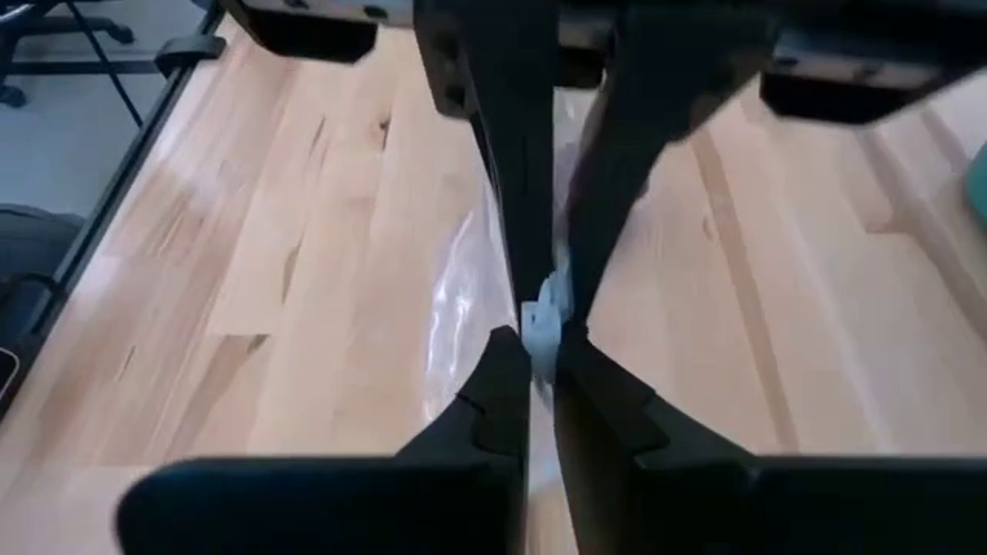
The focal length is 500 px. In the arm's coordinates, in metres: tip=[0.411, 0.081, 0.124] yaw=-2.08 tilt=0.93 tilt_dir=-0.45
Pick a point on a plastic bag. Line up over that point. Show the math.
Plastic bag: at (471, 292)
Spot straight below the gripper: (538, 473)
Offset right in the picture ≈ -0.031 m
Offset up in the picture ≈ 0.089 m
Picture right, in the arm's axes = (cos(yaw), sin(yaw)) = (cos(-2.08), sin(-2.08)) = (-0.487, -0.873)
Picture up, in the arm's axes = (-sin(yaw), cos(yaw)) = (0.873, -0.487)
Move = offset right × picture right + offset up × picture up = -0.031 × (-0.487, -0.873) + 0.089 × (0.873, -0.487) = (0.093, -0.016) m
Target = tip + move = (0.411, 0.081) + (0.093, -0.016) = (0.504, 0.065) m
Length of the move = √(0.093² + (-0.016)²) = 0.094 m
Already lined up (within 0.02 m)? 0.094 ≥ 0.02, so no
